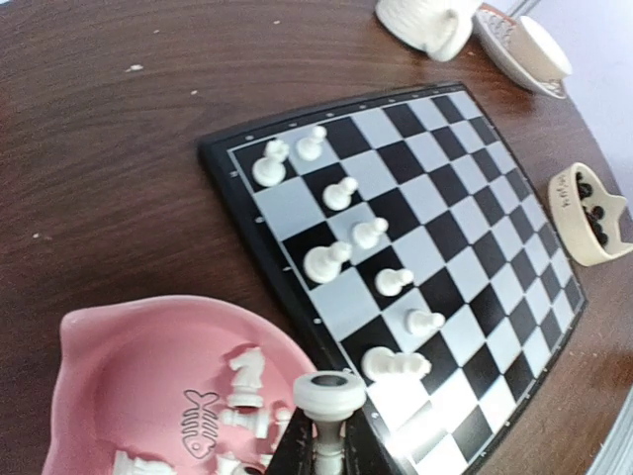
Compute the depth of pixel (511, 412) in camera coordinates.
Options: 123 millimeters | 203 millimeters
203 millimeters
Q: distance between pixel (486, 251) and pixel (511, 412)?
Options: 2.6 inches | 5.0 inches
5.0 inches
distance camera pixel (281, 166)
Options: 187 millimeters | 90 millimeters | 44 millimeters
187 millimeters
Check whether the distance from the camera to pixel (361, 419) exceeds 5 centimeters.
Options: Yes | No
Yes
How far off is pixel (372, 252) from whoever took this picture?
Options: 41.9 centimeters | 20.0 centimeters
20.0 centimeters
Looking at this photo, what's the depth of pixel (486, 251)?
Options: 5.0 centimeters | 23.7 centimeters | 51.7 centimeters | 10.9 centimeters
23.7 centimeters
